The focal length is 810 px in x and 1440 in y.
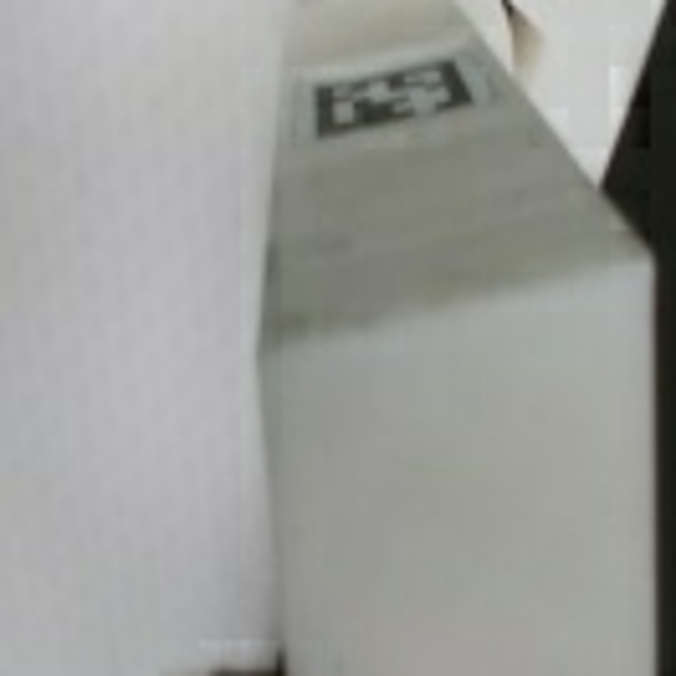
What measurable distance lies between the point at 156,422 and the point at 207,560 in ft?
0.082

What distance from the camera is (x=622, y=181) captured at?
7.77 inches

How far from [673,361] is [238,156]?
0.117 m

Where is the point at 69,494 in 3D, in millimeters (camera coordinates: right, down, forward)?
(-67, 22, 211)

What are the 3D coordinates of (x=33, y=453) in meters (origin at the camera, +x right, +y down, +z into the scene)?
(-0.075, 0.016, 0.208)

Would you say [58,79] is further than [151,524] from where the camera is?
No

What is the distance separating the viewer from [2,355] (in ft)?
0.665

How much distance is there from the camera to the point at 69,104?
0.622ft

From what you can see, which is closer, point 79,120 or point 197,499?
point 79,120

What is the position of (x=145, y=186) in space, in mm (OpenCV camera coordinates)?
(-45, -20, 194)

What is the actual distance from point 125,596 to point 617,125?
0.140 m

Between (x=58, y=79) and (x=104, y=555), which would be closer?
(x=58, y=79)

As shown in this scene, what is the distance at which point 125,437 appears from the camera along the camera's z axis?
0.208 m

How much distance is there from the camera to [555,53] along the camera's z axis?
161mm

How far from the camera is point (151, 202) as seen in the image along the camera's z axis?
0.195 meters

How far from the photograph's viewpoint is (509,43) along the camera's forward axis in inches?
6.26

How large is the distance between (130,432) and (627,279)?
15.9cm

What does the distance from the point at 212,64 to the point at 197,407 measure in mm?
49

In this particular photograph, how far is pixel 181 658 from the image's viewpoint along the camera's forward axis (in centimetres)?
22.1

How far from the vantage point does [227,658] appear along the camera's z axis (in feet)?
0.725

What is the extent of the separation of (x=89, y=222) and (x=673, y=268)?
14.5 centimetres
